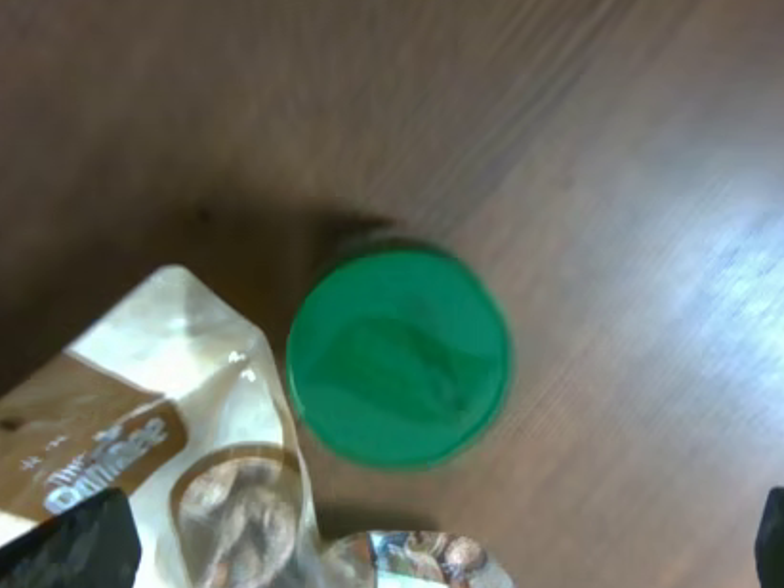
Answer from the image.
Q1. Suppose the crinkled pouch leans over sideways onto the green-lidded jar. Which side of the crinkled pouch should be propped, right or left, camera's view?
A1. right

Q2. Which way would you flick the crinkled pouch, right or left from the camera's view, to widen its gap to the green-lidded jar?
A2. left

